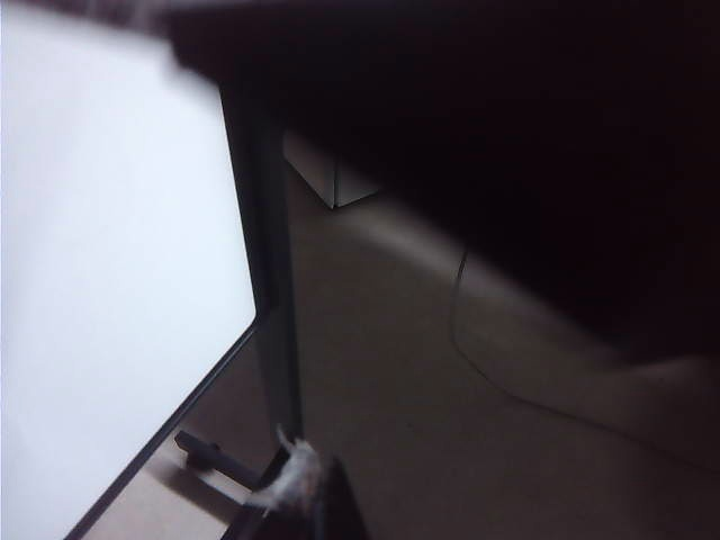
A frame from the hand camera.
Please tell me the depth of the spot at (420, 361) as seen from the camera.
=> 114.7 cm.
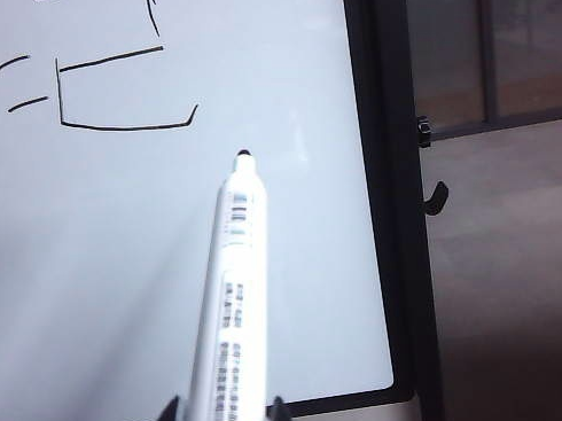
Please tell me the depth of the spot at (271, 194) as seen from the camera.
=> 38.2 cm.
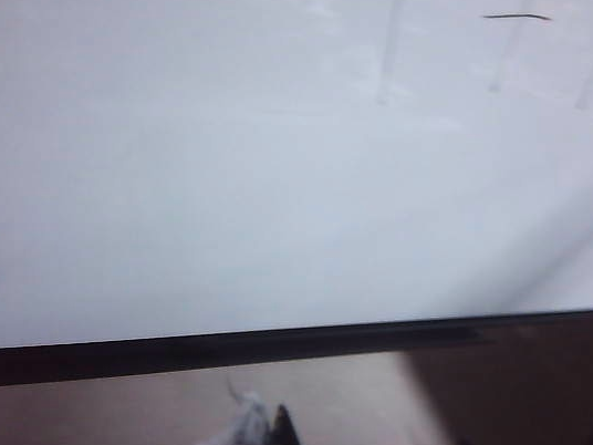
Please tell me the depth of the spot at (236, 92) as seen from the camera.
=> 37.0 cm.
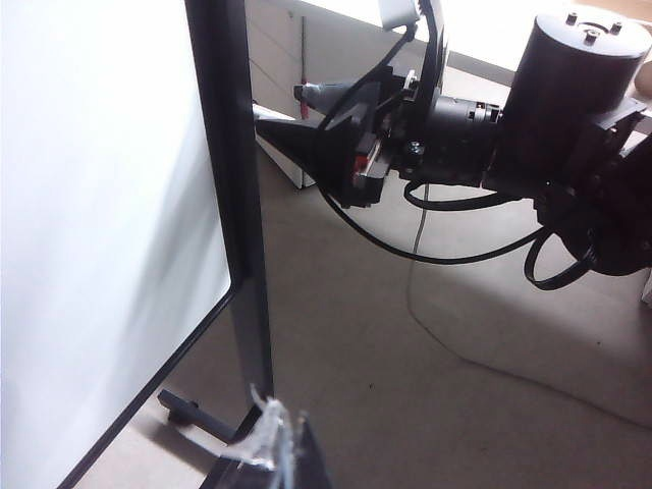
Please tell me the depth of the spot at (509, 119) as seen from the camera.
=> 29.1 cm.
